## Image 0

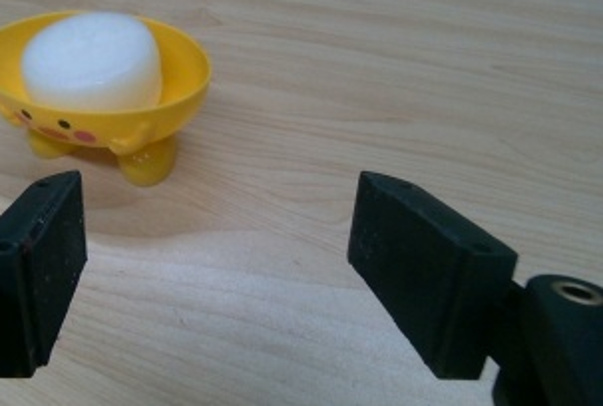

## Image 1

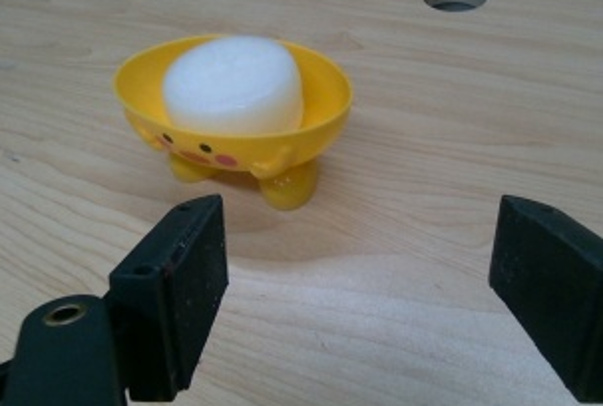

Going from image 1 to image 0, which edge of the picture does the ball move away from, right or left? right
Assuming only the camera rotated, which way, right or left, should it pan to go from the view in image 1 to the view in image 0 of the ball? right
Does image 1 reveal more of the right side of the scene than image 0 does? no
